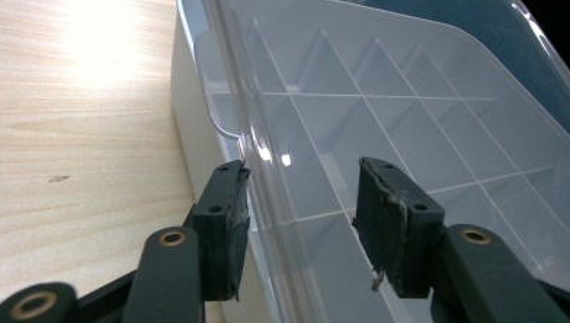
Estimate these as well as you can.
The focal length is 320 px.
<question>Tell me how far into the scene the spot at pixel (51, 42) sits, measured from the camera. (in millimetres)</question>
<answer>214</answer>
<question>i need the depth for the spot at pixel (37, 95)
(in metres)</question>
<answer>0.189</answer>
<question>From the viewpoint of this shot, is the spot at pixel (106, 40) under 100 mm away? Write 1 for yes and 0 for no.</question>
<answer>0</answer>
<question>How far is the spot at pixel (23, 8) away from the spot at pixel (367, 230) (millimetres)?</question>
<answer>279</answer>
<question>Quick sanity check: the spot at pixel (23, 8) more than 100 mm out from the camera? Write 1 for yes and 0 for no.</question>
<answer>1</answer>
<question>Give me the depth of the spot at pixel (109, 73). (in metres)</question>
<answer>0.220</answer>
